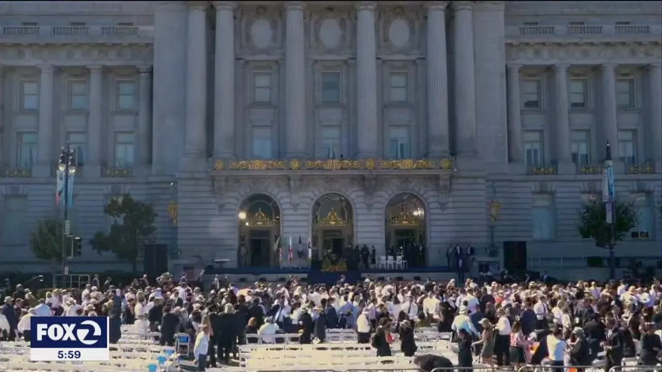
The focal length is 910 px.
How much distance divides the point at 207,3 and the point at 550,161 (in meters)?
28.3

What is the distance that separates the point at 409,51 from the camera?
65688mm

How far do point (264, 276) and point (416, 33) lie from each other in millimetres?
22222

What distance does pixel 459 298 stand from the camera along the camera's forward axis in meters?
31.1

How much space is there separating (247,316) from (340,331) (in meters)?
3.40

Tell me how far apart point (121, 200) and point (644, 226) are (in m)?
38.8

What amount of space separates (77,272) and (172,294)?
3244 centimetres

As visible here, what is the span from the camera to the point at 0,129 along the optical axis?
68500 millimetres

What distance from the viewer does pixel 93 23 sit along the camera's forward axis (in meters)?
73.1

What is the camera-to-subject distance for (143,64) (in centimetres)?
6781

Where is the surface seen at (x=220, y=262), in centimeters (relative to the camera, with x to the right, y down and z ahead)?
(-735, 506, 6028)

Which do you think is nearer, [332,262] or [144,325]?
[144,325]

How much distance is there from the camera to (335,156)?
215 feet

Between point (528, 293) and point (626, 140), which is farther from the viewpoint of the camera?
point (626, 140)

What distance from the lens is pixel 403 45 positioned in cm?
6594

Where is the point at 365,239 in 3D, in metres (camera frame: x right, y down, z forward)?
(2.36, 3.70, 62.28)

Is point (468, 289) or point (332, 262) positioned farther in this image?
point (332, 262)

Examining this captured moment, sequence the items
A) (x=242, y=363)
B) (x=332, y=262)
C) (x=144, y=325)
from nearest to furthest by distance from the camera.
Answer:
(x=242, y=363)
(x=144, y=325)
(x=332, y=262)

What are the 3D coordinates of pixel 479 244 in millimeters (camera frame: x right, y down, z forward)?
(10188, 4001, 62531)

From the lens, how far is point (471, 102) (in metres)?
63.8

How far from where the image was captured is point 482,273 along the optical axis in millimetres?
53844

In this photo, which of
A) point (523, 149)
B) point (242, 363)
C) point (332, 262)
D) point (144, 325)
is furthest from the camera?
point (523, 149)

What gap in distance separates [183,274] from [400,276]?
12978 mm
